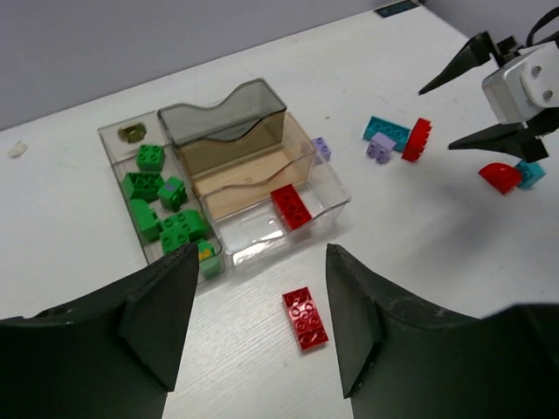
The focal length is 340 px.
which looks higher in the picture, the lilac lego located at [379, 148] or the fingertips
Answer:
the lilac lego located at [379, 148]
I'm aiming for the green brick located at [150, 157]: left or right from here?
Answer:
left
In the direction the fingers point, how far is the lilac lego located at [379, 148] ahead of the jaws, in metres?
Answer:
0.307 m
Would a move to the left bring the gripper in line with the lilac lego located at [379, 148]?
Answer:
no
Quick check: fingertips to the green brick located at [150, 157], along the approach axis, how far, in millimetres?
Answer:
273 mm
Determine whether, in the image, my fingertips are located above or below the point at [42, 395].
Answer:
above
